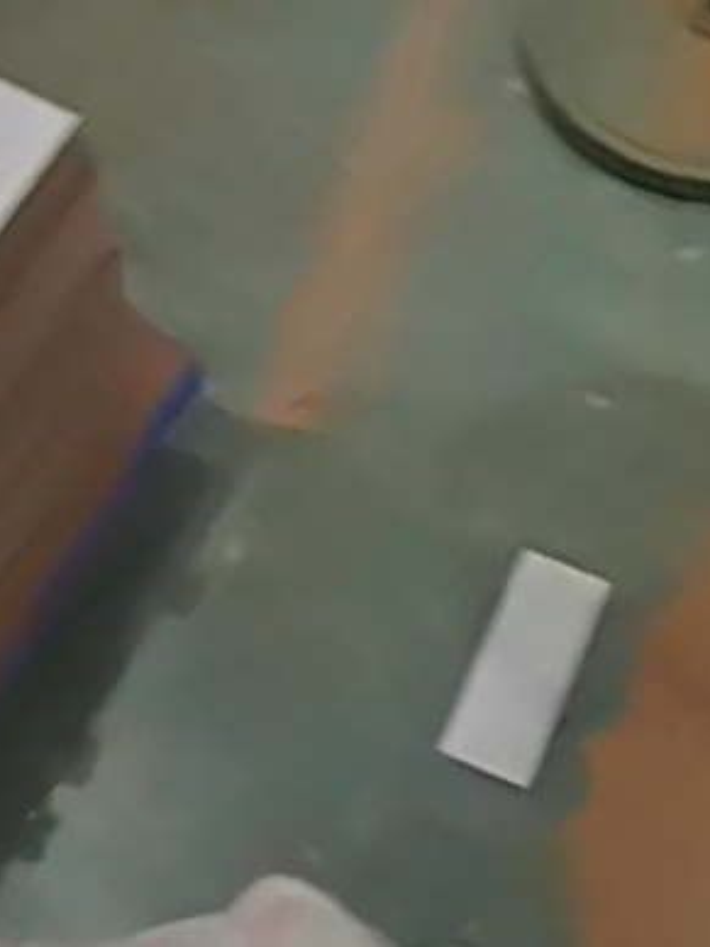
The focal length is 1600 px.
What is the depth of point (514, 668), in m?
1.458
